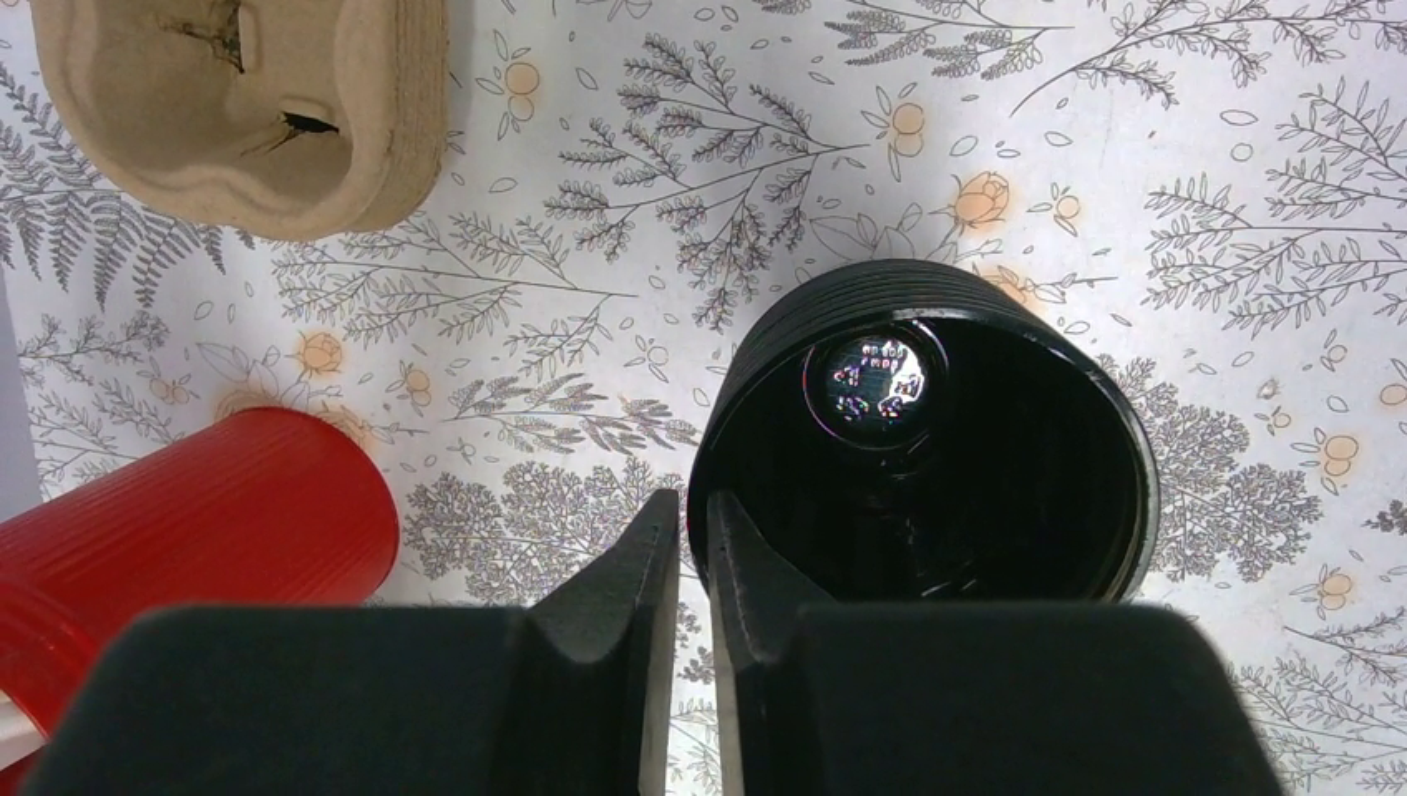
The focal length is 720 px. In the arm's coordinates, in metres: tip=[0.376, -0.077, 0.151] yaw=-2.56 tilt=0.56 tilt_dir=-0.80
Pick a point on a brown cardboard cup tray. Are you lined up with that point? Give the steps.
Brown cardboard cup tray: at (249, 110)
Where the gripper would land: (696, 495)
Offset right in the image ≈ -0.165 m
Offset up in the image ≈ 0.084 m
Image right, in the arm's axes = (cos(yaw), sin(yaw)) = (cos(-2.56), sin(-2.56)) = (-0.836, -0.549)
Image up, in the arm's axes = (-sin(yaw), cos(yaw)) = (0.549, -0.836)
Move = offset right · image right + offset up · image up = -0.165 · (-0.836, -0.549) + 0.084 · (0.549, -0.836) = (0.184, 0.020) m
Goal = tip + move = (0.376, -0.077) + (0.184, 0.020) = (0.560, -0.057) m
Length of the move = √(0.184² + 0.020²) = 0.185 m
Lined up (within 0.02 m)? 0.185 ≥ 0.02, so no
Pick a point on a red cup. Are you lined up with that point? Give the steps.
Red cup: at (183, 533)
Where the gripper would land: (696, 495)
Offset right in the image ≈ -0.181 m
Offset up in the image ≈ -0.052 m
Image right, in the arm's axes = (cos(yaw), sin(yaw)) = (cos(-2.56), sin(-2.56)) = (-0.836, -0.549)
Image up, in the arm's axes = (-sin(yaw), cos(yaw)) = (0.549, -0.836)
Move = offset right · image right + offset up · image up = -0.181 · (-0.836, -0.549) + (-0.052) · (0.549, -0.836) = (0.123, 0.143) m
Goal = tip + move = (0.376, -0.077) + (0.123, 0.143) = (0.499, 0.066) m
Length of the move = √(0.123² + 0.143²) = 0.189 m
Lined up (within 0.02 m)? 0.189 ≥ 0.02, so no
